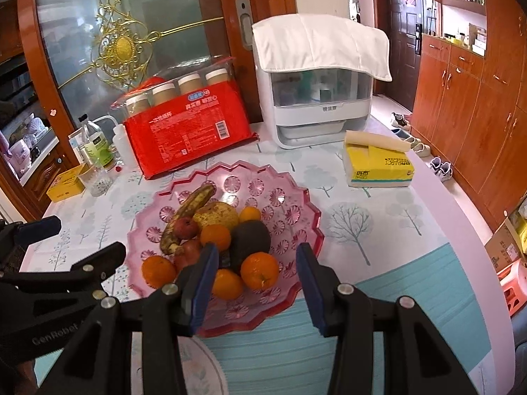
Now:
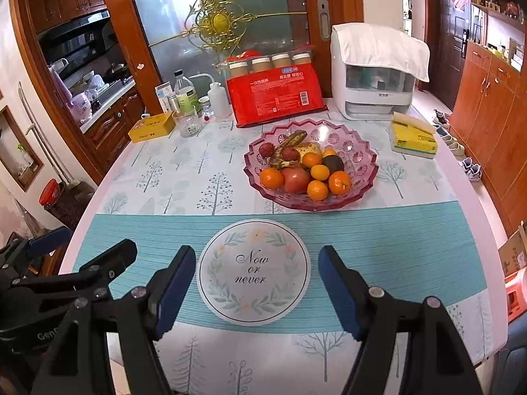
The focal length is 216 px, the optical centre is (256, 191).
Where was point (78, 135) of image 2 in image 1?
[17, 188]
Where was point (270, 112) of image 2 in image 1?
[178, 156]
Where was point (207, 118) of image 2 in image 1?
[118, 169]
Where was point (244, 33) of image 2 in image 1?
[151, 56]
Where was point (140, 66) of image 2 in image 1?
[53, 112]
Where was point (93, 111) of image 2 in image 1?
[32, 160]
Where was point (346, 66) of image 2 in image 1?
[271, 76]
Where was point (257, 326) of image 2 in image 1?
out of view
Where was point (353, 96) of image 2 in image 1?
[287, 117]
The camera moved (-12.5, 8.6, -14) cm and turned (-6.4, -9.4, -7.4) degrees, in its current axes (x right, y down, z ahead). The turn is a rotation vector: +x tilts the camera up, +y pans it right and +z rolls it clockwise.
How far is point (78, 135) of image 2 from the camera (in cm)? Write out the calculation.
Same point in image 1: (17, 188)
Lens distortion: too large to triangulate
Estimated depth ~ 99.4 cm
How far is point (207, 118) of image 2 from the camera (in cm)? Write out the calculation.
Same point in image 1: (118, 169)
Lens distortion: too large to triangulate
Estimated depth ~ 73.7 cm
